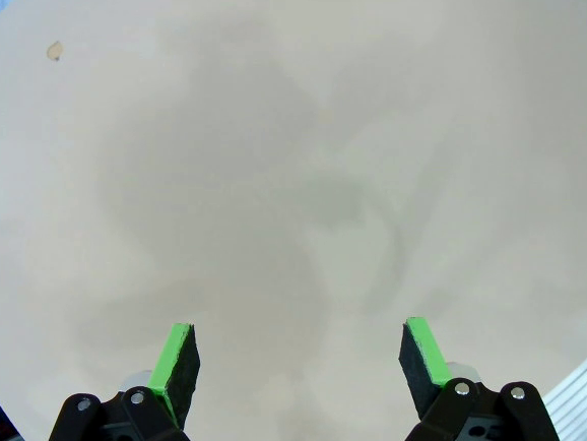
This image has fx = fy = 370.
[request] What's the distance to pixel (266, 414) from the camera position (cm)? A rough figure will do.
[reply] 26 centimetres
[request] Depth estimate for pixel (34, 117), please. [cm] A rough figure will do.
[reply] 24 centimetres
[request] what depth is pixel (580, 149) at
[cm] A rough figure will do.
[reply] 26 centimetres
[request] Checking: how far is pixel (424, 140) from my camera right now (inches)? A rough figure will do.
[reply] 10 inches
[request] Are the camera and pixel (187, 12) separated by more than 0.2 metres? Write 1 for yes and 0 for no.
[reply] 1
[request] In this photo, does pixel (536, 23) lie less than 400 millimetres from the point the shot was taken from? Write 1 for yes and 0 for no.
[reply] 1
